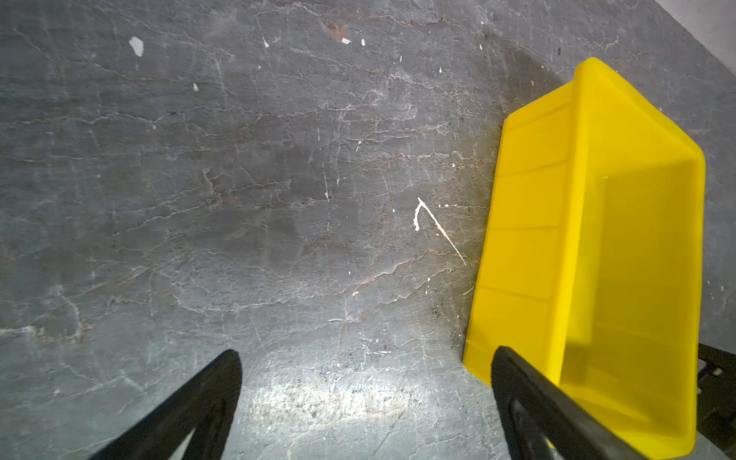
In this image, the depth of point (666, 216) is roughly 0.246 meters.
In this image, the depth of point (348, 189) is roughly 0.191 meters.
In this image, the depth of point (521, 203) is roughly 0.206 meters.
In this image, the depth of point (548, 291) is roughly 0.166 meters.
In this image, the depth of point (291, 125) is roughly 0.180 meters.
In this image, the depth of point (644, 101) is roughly 0.213 meters.
